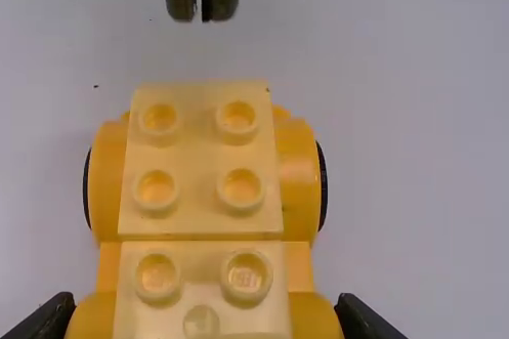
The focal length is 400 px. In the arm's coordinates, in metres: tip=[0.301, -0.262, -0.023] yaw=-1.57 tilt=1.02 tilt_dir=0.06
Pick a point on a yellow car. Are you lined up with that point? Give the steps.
Yellow car: at (200, 156)
Where the gripper would land if lowered straight down: (201, 316)
Error right in the picture ≈ 0.003 m
Error up in the picture ≈ 0.027 m
Picture right, in the arm's axes = (cos(yaw), sin(yaw)) = (cos(-1.57), sin(-1.57)) = (0.001, -1.000)
Picture up, in the arm's axes = (-sin(yaw), cos(yaw)) = (1.000, 0.001)
Move = error right · picture right + error up · picture up = 0.003 · (0.001, -1.000) + 0.027 · (1.000, 0.001) = (0.027, -0.003) m
Goal = tip + move = (0.301, -0.262) + (0.027, -0.003) = (0.328, -0.265) m
Distance to move = √(0.027² + (-0.003)²) = 0.027 m
Lined up (within 0.02 m)? 0.027 ≥ 0.02, so no
